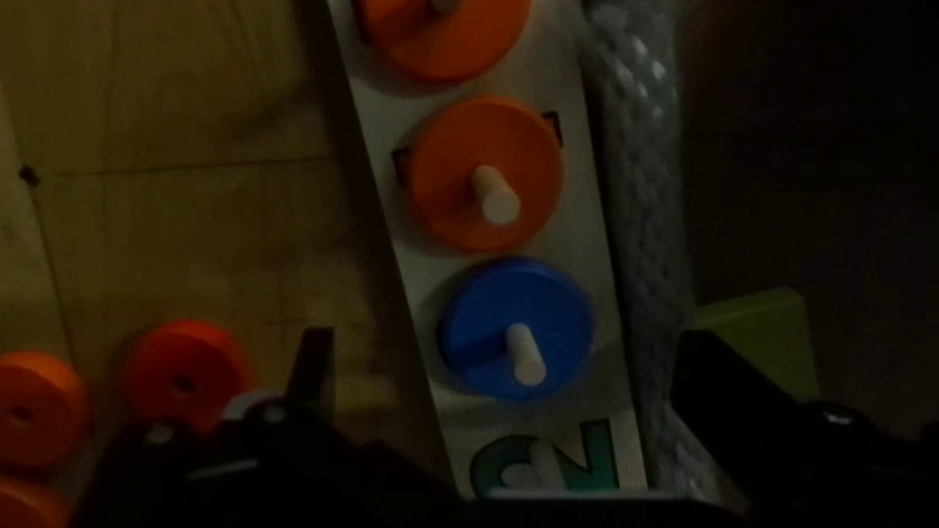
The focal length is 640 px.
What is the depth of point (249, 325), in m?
0.189
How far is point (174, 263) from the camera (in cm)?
18.5
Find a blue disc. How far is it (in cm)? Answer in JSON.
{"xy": [480, 319], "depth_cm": 15.8}
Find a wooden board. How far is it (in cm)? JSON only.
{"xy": [381, 119], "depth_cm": 15.4}
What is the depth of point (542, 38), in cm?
14.4
